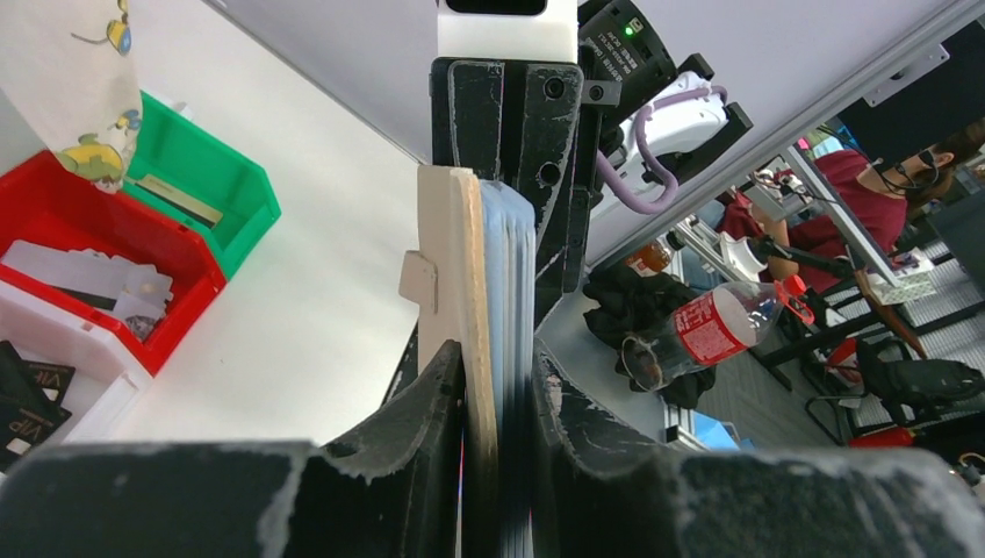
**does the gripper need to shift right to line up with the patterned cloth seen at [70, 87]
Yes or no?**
no

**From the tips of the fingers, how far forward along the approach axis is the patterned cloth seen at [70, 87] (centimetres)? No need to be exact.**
About 22 cm, forward only.

